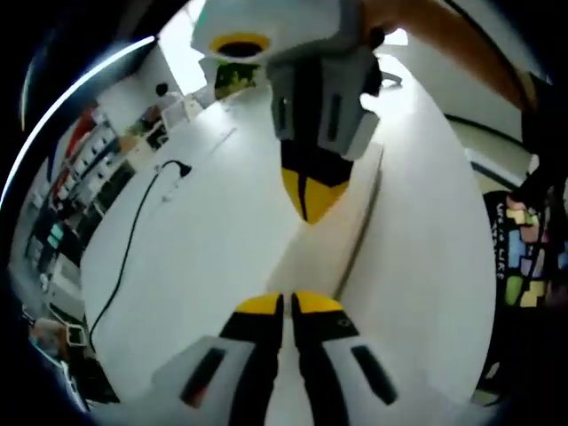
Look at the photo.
**If I'm looking through this camera, how far away is the spot at pixel (202, 91)? Tell me briefly.**
About 1.394 metres from the camera.

**From where this photo was taken, how far away is the spot at pixel (429, 113)? Answer in a sentence.**
The camera is 0.305 metres from the spot at pixel (429, 113).

**I'd like to know which is nearer the camera: the spot at pixel (376, 342) or the spot at pixel (346, 201). Answer in a sentence.**
That's the spot at pixel (376, 342).

**How far back from the lens is the spot at pixel (403, 256)? Tell me briefly.**
Approximately 0.156 metres.

**Checking: how far is the spot at pixel (147, 141) from my camera right now? Tell me briefly.**
Depth: 1.988 metres.

